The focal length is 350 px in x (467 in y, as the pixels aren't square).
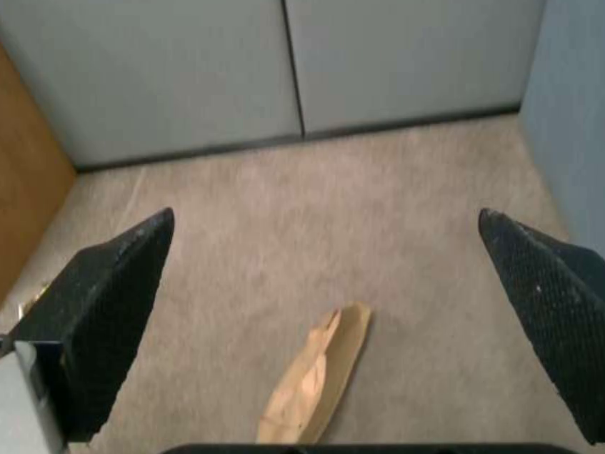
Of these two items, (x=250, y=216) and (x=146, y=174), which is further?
(x=146, y=174)

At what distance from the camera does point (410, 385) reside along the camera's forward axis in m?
0.422

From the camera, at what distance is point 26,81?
0.687 metres

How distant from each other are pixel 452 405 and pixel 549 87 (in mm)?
367

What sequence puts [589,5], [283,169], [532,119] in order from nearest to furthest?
[589,5] < [532,119] < [283,169]

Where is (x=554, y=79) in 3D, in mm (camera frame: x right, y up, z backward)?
(353, 155, -485)

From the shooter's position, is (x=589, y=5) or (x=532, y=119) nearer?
(x=589, y=5)

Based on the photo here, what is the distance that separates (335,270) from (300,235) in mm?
86

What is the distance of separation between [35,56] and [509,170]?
2.927ft

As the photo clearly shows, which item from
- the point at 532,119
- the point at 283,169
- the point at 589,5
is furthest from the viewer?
the point at 283,169

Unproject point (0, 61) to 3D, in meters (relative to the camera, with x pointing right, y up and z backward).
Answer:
(-0.586, 0.240, -0.646)

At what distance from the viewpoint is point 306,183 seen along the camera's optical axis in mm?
661

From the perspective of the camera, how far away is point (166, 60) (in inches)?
25.48

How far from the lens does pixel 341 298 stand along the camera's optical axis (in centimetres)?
50.7

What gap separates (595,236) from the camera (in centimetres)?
42.0

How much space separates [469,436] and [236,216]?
17.48 inches

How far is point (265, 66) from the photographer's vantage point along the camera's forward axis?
64.4cm

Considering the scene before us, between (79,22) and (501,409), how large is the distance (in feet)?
2.598

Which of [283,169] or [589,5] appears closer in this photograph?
[589,5]

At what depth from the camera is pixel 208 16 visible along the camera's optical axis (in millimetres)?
593

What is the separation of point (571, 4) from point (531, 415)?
38.2cm

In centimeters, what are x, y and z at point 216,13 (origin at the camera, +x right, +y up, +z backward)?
(-15.1, 27.8, -59.1)

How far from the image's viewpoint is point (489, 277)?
0.483 m
